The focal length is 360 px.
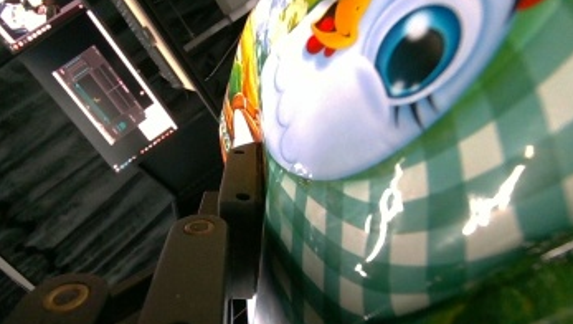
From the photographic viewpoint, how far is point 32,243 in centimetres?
196.3

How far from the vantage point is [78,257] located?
205.2 cm

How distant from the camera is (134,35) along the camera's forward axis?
5.702ft

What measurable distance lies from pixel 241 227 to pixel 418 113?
0.052 m

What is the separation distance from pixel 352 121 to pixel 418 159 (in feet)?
0.049

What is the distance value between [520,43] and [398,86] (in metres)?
0.018

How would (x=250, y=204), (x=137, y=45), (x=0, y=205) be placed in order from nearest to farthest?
(x=250, y=204) < (x=137, y=45) < (x=0, y=205)

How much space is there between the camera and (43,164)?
6.273ft

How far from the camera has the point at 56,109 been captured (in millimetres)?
1891

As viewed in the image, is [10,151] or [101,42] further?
[10,151]

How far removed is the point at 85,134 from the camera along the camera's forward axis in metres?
1.603

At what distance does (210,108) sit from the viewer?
116.6cm

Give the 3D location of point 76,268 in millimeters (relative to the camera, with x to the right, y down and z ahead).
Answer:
(-1260, 640, 2062)

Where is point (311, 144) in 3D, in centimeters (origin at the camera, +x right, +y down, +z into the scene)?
(0.5, -0.4, 7.9)

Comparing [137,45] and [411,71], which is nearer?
[411,71]

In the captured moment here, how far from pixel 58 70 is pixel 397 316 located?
183.2 centimetres

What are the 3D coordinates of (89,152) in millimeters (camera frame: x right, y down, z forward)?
(-1114, -52, 1977)

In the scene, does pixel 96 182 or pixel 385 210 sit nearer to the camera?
pixel 385 210

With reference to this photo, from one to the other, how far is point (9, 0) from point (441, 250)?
1879 mm

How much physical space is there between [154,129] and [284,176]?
1.715m

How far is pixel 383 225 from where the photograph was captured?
6.6 centimetres

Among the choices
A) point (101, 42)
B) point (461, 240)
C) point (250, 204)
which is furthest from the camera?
point (101, 42)

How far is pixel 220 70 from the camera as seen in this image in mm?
1986
